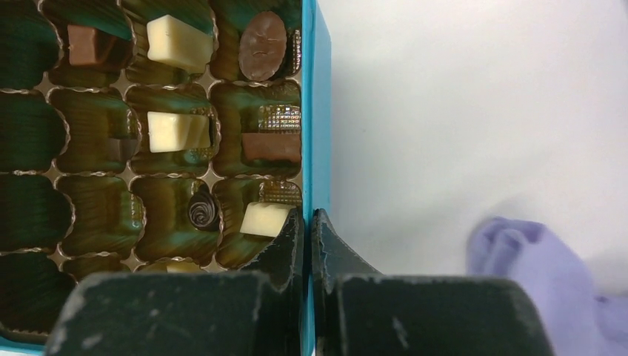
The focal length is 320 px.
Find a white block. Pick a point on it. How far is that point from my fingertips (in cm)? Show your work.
Where the fingertips would meet: at (308, 215), depth ≈ 15.0 cm
White block: at (179, 44), depth ≈ 15.8 cm
Forward = object depth - fingertip depth = 15.8 - 15.0 = 0.8 cm
Right of the fingertips ≈ -6.5 cm
Down from the fingertips ≈ -8.4 cm
Straight-line distance = sqrt(forward^2 + right^2 + down^2) = sqrt(0.8^2 + (-6.5)^2 + (-8.4)^2) = 10.7 cm
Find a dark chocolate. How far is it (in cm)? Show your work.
Position in the image: (101, 51)
Edges: (94, 68), (101, 31)
Span in the image = sqrt((101 - 94)^2 + (68 - 31)^2) = 38 px
Physical span ≈ 2.0 cm
Distance = focal length * physical span / span in the image = 320 * 2.0 / 38 = 16.8 cm
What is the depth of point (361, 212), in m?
0.253
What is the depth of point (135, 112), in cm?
17.9
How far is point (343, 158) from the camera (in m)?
0.252
